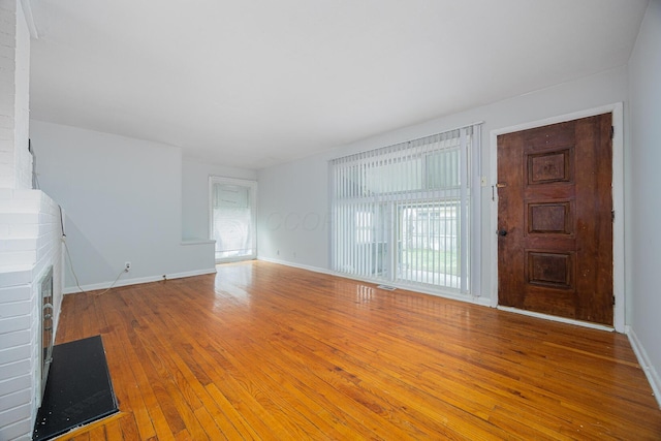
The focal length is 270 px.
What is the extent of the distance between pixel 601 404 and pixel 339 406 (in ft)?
5.06

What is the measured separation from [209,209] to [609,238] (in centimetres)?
701

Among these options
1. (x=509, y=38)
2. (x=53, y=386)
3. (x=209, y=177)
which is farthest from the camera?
(x=209, y=177)

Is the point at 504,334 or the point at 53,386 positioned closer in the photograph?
the point at 53,386

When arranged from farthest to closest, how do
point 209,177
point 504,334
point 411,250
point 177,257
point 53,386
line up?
point 209,177, point 177,257, point 411,250, point 504,334, point 53,386

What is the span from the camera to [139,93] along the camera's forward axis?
3.07 m

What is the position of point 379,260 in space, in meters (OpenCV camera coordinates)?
(0.84, 0.69, 4.57)

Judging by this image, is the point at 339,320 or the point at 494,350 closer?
the point at 494,350

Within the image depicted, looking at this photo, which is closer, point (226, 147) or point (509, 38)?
point (509, 38)

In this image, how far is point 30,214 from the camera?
4.67 feet

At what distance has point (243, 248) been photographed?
24.0 feet

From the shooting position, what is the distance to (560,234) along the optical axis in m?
2.88

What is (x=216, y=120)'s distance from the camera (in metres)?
3.89

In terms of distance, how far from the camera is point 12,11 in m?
1.65

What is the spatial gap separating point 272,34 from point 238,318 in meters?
2.76

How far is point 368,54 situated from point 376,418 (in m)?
2.70

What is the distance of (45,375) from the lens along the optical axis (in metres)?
1.78

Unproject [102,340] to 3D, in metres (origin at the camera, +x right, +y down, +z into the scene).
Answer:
(-2.09, 1.10, 2.44)

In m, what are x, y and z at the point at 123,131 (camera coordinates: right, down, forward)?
(-3.36, -1.44, 4.32)

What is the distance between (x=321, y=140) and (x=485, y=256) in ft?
10.8

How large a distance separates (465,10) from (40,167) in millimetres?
5559

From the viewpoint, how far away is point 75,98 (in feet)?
10.4

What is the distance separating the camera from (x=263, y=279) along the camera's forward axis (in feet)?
16.4
